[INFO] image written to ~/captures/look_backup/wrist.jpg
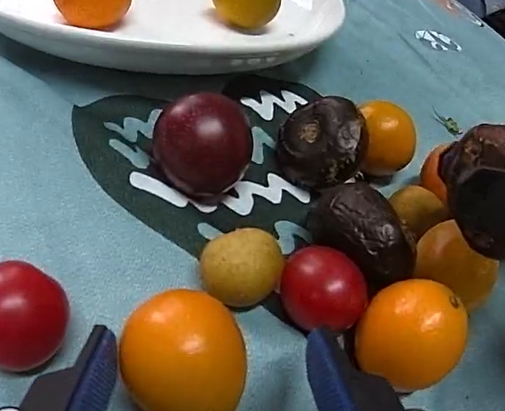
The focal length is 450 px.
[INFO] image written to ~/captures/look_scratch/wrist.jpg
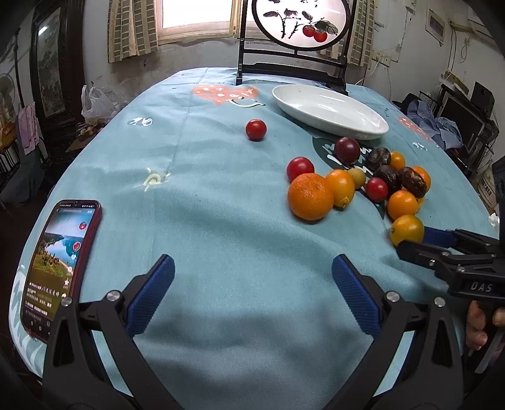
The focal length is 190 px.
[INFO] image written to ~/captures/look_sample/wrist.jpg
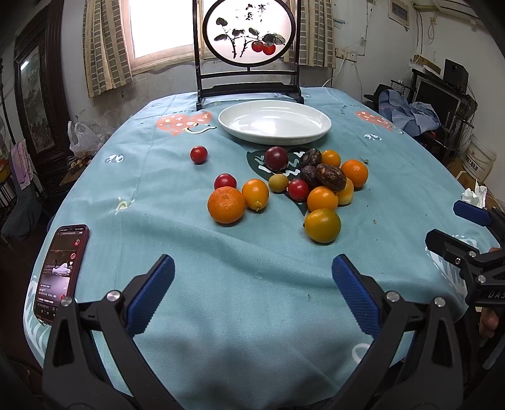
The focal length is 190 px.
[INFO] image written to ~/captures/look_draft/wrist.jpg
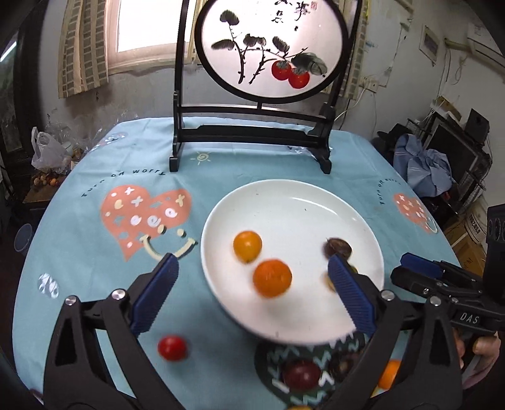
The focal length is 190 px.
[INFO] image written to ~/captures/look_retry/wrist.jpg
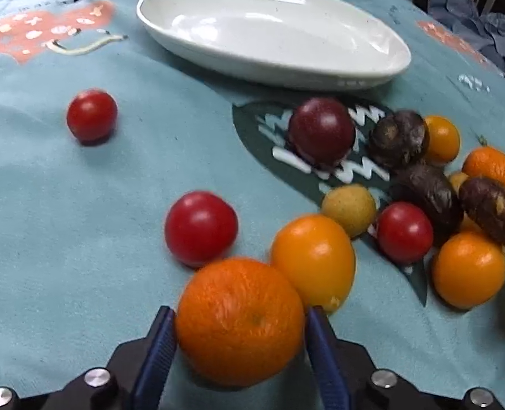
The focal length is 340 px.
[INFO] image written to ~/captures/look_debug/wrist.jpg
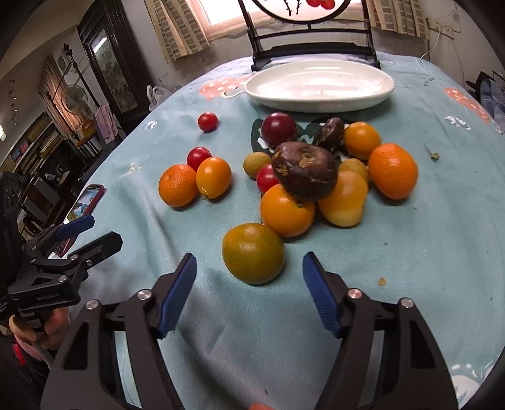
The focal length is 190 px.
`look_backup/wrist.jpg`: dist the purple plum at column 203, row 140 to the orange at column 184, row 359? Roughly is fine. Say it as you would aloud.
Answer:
three inches
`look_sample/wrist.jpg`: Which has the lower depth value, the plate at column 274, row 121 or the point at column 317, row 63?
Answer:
the plate at column 274, row 121
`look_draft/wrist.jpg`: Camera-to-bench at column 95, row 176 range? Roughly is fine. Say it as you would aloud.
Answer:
eleven inches
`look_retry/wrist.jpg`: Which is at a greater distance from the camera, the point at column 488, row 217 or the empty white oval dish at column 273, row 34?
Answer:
the empty white oval dish at column 273, row 34
